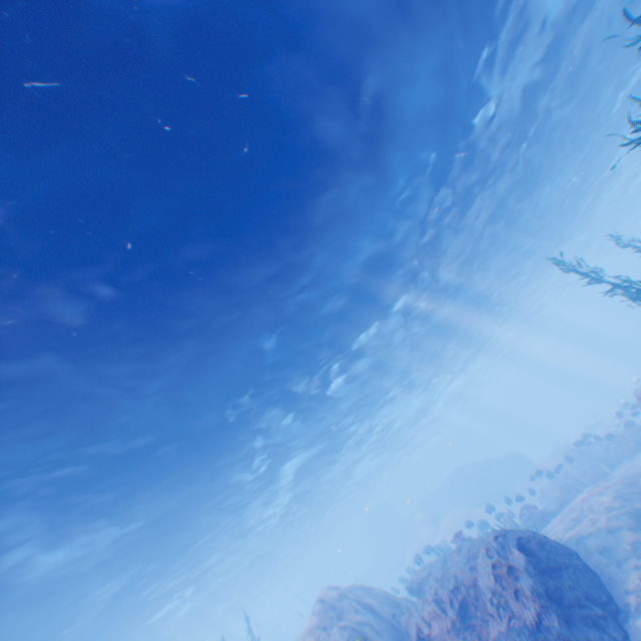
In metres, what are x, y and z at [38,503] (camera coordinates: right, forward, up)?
(-9.40, 10.69, -6.10)

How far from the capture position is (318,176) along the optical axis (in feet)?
31.1

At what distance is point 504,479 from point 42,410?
43668mm

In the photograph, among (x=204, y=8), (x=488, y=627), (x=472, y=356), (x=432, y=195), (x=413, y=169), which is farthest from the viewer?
(x=472, y=356)

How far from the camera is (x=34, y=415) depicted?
8672mm

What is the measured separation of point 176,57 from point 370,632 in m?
17.1

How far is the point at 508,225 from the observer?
20016 millimetres

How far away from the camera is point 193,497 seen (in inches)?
669

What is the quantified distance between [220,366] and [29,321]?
5782 millimetres

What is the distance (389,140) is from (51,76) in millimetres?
8439

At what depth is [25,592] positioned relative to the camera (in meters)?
13.2

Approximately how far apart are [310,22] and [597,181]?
1139 inches

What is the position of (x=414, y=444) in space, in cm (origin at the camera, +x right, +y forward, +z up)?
(1446, 4950, -1910)

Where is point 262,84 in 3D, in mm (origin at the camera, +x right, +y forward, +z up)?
(-1280, 7121, 5241)

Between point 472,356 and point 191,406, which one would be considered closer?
point 191,406

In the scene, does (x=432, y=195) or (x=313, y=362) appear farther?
(x=313, y=362)

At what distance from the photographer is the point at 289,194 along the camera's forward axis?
30.3 ft

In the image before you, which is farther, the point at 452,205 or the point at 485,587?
the point at 452,205

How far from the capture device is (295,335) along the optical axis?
44.6 ft

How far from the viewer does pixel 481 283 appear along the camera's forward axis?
77.2 feet

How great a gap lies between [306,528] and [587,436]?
3242 centimetres

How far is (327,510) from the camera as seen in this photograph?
40.3m

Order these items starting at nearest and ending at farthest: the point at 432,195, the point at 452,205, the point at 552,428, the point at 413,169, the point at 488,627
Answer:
1. the point at 488,627
2. the point at 413,169
3. the point at 432,195
4. the point at 452,205
5. the point at 552,428
